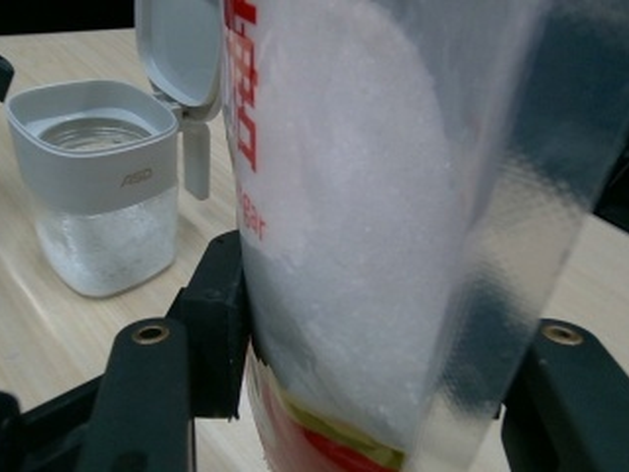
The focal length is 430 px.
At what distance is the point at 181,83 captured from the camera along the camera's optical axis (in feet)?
0.81

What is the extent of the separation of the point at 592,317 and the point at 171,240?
330mm

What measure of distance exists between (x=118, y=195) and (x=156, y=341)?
169 mm

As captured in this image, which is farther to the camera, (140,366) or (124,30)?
(124,30)

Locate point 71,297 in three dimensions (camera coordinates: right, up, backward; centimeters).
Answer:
(-14.6, -3.7, -25.0)

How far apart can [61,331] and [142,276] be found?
54 mm

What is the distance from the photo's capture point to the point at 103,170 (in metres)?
0.20

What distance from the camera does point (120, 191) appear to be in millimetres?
211

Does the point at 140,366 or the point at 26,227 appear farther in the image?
the point at 26,227

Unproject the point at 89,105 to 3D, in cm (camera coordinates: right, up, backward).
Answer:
(-13.2, 7.7, -24.4)

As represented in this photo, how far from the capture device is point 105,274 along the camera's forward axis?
24.2 centimetres

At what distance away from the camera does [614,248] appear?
1.447 ft

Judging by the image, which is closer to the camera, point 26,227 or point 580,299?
point 26,227

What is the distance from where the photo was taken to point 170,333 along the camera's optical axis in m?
0.07

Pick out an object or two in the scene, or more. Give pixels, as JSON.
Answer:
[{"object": "pouch", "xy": [370, 197]}]

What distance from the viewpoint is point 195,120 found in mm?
251

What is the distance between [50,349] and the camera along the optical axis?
0.22 m

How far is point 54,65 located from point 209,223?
0.31 meters
